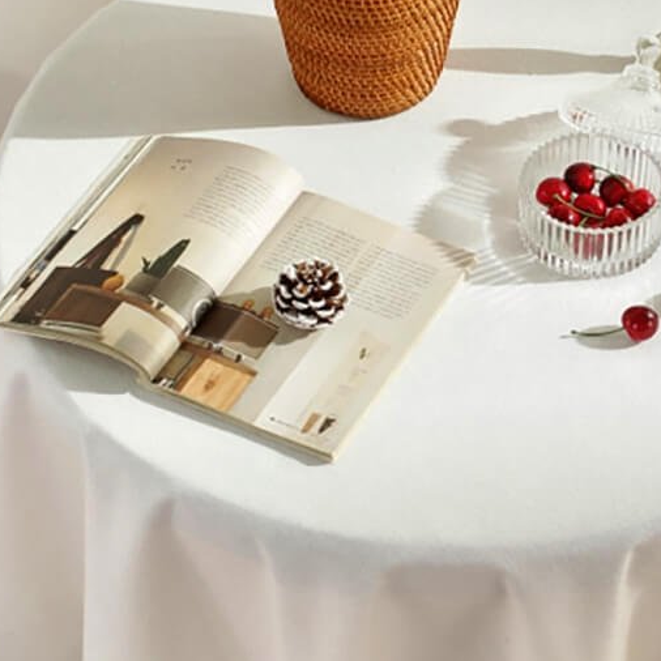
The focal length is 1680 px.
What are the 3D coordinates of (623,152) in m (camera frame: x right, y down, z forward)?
(0.24, -0.15, 1.36)

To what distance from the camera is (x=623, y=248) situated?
128 centimetres

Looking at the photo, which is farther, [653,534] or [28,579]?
[28,579]

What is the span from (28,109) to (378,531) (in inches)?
21.7

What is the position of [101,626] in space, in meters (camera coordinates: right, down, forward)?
(-0.17, 0.21, 1.23)

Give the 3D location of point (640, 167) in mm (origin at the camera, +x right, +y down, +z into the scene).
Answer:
(250, -131, 1344)

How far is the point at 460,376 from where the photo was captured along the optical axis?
121cm

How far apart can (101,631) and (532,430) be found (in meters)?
0.35

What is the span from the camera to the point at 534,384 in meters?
1.20

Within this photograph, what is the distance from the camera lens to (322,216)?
1.33 m

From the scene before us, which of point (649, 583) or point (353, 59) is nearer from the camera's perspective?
point (649, 583)

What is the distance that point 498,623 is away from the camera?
3.73 feet

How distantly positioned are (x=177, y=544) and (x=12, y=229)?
1.02 ft

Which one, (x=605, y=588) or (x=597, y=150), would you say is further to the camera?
(x=597, y=150)

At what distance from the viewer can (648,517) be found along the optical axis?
111 centimetres

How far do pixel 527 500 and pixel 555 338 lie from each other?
164mm

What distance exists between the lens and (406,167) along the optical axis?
1.39 meters

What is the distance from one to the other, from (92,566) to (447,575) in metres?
0.27

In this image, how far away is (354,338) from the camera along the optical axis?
4.07ft

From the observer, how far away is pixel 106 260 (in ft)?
4.21

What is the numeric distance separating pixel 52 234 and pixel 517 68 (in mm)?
438
